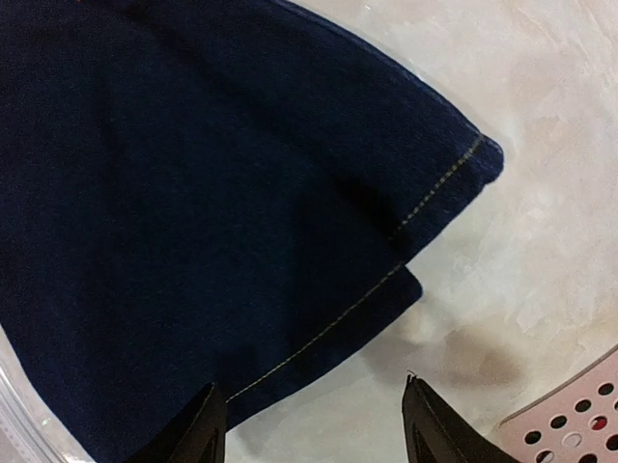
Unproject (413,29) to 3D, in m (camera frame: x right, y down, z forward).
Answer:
(0.044, -0.085, 0.117)

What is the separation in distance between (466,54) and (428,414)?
0.440ft

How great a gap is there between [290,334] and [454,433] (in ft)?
0.24

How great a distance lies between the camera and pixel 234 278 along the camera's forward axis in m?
0.12

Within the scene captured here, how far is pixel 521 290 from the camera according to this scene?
12.6 centimetres

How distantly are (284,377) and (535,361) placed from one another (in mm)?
123

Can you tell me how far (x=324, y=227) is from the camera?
0.11m

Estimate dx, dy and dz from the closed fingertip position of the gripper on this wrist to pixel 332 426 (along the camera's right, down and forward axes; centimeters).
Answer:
(1.0, 4.9, 5.6)

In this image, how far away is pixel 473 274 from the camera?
129 millimetres

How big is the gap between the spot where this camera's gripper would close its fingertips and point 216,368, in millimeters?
53

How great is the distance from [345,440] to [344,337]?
7.9 centimetres

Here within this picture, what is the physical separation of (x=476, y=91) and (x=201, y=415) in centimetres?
15.0

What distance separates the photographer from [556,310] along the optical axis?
4.90 inches

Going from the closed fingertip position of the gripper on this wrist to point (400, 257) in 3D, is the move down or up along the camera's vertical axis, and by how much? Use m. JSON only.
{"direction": "up", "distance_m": 0.044}

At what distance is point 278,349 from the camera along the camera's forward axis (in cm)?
12.2

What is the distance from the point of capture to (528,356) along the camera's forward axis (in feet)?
0.42

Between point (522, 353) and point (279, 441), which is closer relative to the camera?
point (522, 353)

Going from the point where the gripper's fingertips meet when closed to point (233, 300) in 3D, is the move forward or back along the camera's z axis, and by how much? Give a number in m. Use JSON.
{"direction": "forward", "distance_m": 0.029}

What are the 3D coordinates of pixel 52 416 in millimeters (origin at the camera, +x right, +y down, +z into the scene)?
(-225, 162, 193)

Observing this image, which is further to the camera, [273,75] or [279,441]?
[279,441]

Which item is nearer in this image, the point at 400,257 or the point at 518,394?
the point at 400,257

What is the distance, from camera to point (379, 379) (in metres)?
0.14

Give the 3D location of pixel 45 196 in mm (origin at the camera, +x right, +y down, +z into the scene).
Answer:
(-131, -17, 126)

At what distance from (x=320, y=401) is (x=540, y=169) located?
0.15m

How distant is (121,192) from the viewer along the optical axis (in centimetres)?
12.3
